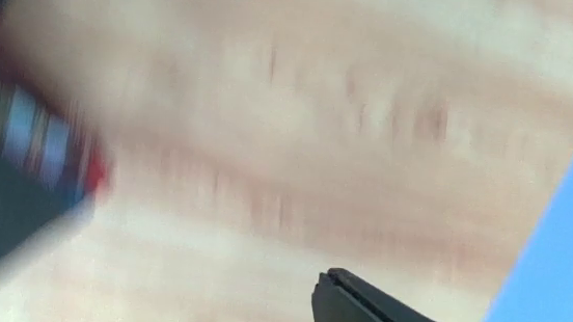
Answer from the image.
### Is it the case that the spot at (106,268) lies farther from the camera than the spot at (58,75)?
yes

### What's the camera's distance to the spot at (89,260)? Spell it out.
two hundred fourteen millimetres

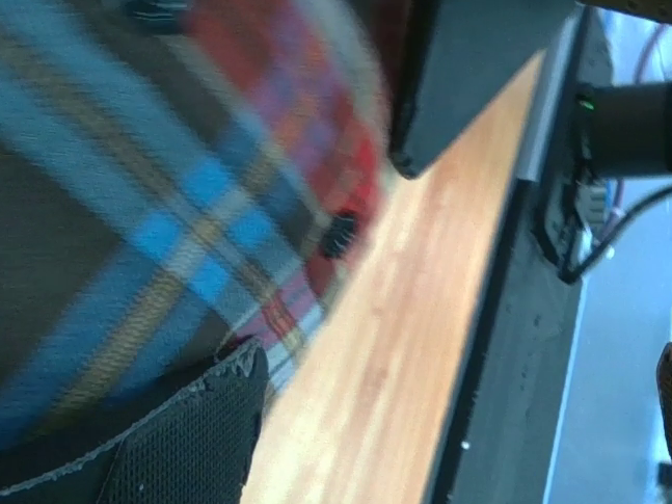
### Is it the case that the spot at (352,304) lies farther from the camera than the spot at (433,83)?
yes

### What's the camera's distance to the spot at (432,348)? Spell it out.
two hundred eighty-eight millimetres

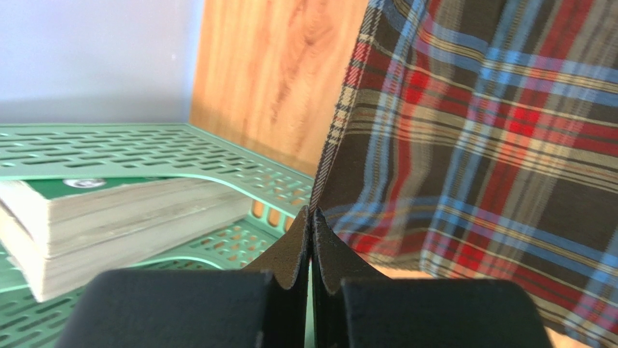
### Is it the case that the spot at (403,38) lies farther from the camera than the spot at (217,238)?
no

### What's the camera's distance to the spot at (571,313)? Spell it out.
two hundred twenty-five millimetres

